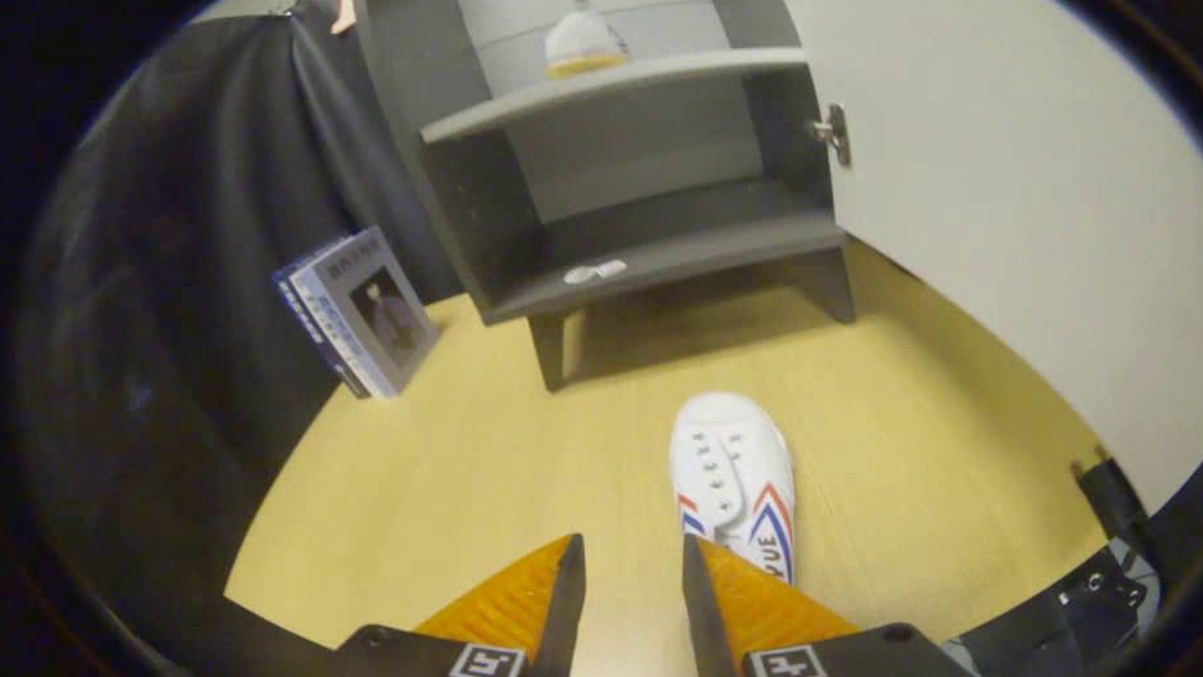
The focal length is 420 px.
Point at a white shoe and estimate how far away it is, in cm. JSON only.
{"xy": [731, 479], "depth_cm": 24.7}
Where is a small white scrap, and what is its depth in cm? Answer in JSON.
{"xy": [595, 273], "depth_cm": 39.0}
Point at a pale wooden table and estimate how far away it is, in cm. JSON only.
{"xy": [429, 502], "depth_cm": 37.3}
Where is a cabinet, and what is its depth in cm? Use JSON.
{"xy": [612, 126], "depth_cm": 50.3}
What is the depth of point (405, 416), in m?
0.508
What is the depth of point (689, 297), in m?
0.550
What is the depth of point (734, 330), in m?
0.469
